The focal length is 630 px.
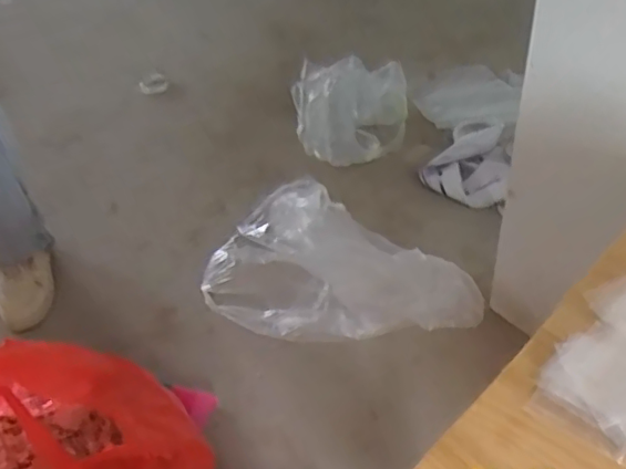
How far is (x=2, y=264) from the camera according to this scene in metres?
1.357

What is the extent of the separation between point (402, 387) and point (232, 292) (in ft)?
1.296

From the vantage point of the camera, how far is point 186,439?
90.5 centimetres

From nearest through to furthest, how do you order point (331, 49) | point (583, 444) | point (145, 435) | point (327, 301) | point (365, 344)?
point (583, 444)
point (145, 435)
point (365, 344)
point (327, 301)
point (331, 49)

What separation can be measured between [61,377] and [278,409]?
1.211 ft

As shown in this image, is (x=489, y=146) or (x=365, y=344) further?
(x=489, y=146)

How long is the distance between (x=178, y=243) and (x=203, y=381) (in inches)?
18.17

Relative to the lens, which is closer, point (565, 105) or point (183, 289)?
point (565, 105)

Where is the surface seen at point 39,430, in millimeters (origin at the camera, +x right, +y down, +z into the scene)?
(-382, 278, 940)

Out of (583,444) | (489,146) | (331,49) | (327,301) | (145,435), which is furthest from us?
(331,49)

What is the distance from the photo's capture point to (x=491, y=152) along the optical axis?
1.569m

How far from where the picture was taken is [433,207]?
56.30 inches

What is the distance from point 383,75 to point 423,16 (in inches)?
20.42

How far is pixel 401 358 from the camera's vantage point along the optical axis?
1155mm

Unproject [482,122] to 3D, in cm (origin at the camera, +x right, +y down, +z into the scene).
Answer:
(42.7, -28.4, 156.1)

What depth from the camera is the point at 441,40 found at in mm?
1967

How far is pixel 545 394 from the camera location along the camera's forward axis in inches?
22.74

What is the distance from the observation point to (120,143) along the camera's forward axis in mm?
1677

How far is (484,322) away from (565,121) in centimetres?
45.9

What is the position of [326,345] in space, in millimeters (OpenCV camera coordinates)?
(27, 212, 1201)

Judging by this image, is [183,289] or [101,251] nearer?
[183,289]

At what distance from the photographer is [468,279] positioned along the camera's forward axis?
46.63 inches

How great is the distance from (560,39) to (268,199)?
63.3 centimetres
